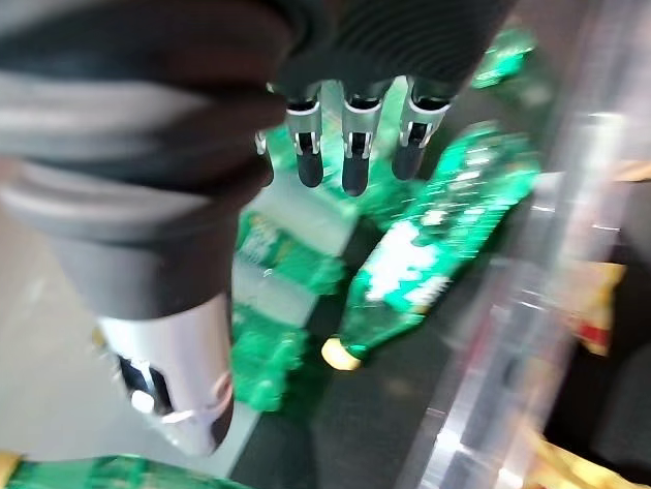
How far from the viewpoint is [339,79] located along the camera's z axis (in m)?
0.083

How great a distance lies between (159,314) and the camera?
0.199 feet

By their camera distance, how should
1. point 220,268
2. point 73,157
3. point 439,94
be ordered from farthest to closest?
1. point 439,94
2. point 220,268
3. point 73,157

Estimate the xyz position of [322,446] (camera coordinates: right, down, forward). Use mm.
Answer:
(-3, 194, 307)

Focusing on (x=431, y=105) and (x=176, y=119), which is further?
(x=431, y=105)

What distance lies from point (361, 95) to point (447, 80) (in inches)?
1.85

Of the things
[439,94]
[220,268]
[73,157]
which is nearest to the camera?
[73,157]

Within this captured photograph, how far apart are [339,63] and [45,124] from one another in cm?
6.1

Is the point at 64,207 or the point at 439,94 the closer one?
the point at 64,207

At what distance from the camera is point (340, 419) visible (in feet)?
1.007

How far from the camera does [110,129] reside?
0.042 metres

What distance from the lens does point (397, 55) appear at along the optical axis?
0.078 m

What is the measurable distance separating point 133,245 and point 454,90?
10.4cm

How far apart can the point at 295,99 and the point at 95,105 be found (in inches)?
4.09

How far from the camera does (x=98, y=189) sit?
0.154 ft

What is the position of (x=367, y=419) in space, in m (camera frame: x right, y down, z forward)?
(0.039, 0.164, 0.301)

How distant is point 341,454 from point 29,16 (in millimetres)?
352

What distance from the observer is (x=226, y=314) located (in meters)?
0.073

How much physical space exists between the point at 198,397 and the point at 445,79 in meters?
0.102

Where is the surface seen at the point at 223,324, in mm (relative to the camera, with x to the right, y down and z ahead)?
(-23, 18, 72)

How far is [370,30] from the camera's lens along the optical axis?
6.9 centimetres

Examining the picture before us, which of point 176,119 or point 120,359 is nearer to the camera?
point 176,119

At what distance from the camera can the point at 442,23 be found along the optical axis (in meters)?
0.072
